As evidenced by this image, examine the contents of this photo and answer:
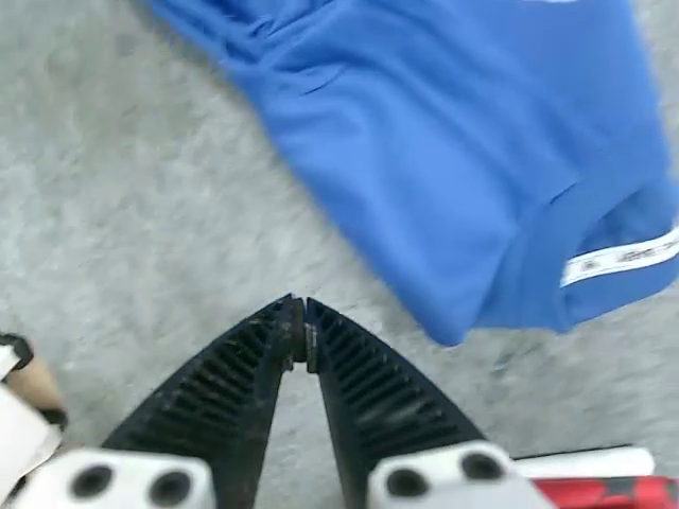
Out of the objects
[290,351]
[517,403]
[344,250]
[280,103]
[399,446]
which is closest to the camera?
[399,446]

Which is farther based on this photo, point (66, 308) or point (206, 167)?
point (66, 308)

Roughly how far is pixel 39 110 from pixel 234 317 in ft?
0.390

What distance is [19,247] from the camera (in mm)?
219

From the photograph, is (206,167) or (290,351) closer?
(290,351)

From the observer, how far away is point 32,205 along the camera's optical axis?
8.23 inches

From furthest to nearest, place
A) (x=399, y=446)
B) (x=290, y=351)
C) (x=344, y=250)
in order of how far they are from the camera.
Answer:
(x=344, y=250) → (x=290, y=351) → (x=399, y=446)

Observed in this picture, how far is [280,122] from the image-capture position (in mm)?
189

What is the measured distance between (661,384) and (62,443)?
32.4 centimetres

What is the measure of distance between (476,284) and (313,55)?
0.115 meters

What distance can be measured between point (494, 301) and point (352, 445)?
14.5 centimetres

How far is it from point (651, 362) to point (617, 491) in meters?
0.069

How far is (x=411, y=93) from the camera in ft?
0.600

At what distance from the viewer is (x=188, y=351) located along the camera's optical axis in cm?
24.3

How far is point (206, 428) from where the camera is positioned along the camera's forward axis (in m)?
0.087

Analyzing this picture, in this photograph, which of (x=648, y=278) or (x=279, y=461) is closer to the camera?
(x=648, y=278)

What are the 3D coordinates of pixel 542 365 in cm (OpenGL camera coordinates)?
(10.4, -5.8, -24.0)

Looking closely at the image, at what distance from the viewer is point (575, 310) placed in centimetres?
21.4

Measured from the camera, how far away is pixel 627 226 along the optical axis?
0.200 meters

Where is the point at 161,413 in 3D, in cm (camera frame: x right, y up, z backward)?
(-3.1, -3.0, -8.9)

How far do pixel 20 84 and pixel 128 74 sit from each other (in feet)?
0.142

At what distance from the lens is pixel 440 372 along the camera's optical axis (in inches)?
9.60

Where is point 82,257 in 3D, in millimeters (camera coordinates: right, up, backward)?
(-114, -4, -221)
